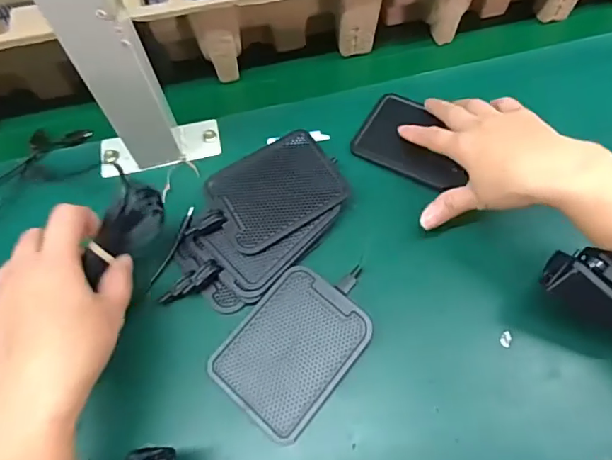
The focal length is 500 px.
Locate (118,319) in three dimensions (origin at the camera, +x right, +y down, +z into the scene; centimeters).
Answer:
(-11.0, 5.0, 32.4)

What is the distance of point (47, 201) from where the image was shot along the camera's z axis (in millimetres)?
421

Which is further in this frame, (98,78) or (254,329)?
(254,329)

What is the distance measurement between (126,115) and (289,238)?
0.149 m

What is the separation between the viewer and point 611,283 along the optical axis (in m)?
0.313

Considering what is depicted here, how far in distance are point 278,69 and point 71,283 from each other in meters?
0.293

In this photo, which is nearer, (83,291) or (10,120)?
(83,291)

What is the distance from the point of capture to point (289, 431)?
35.1 cm

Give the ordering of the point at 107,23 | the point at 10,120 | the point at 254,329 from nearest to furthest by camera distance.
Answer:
the point at 107,23 → the point at 254,329 → the point at 10,120

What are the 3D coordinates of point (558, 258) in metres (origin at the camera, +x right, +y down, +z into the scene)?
(0.177, 0.019, 0.338)

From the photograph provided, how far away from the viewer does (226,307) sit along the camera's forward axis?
388 mm

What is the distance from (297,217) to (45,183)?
0.206 meters

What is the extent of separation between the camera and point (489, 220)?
0.382 metres

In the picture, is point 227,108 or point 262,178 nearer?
point 262,178

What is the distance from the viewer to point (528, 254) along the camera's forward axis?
375mm

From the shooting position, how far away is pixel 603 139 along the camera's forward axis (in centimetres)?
50.0

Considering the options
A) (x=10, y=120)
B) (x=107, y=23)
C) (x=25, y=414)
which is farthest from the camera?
(x=10, y=120)

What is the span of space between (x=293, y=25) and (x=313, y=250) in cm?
22.6

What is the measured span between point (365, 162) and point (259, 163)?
9.2cm

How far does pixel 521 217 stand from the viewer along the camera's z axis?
0.376 meters

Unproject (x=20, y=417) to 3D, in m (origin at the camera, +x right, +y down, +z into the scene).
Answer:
(-0.135, 0.087, 0.272)

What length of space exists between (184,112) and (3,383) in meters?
0.268

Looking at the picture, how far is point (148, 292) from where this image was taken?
0.396 m
